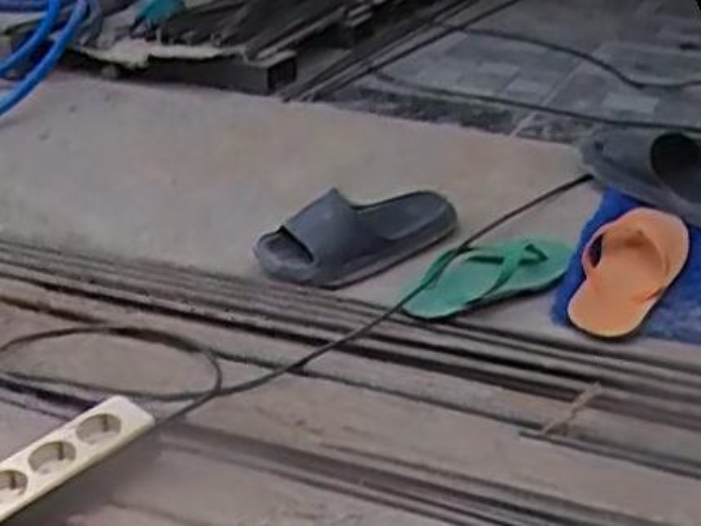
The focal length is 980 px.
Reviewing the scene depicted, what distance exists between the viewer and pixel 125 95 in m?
1.713

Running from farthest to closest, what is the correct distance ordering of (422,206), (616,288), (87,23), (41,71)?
(87,23) → (41,71) → (422,206) → (616,288)

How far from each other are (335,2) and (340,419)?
151.0 centimetres

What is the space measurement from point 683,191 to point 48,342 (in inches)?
33.42

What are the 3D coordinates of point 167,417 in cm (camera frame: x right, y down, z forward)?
(-16.8, 14.2, 90.8)

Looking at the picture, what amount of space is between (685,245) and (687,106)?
685 mm

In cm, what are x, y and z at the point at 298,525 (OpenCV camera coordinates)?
(-4.3, 21.7, 81.5)

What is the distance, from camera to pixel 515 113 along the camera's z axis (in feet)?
5.570

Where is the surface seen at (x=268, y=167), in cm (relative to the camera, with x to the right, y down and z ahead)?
(-12.3, -14.4, 148.7)

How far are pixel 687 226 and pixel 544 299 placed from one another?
0.262m

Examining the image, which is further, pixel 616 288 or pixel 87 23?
pixel 87 23

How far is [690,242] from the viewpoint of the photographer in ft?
4.089

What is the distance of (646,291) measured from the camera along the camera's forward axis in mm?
1153

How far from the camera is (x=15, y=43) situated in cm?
190.1

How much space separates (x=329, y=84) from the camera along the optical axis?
189.7 centimetres

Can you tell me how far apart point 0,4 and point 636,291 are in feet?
5.368

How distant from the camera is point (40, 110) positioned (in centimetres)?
173.1

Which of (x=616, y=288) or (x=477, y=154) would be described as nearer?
(x=616, y=288)

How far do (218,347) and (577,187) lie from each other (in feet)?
1.977

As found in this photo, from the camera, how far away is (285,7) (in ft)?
6.881

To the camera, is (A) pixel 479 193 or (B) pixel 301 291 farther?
(A) pixel 479 193

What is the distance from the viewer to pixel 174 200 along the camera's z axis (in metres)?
1.423

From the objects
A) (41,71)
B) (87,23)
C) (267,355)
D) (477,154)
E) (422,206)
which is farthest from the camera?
(87,23)
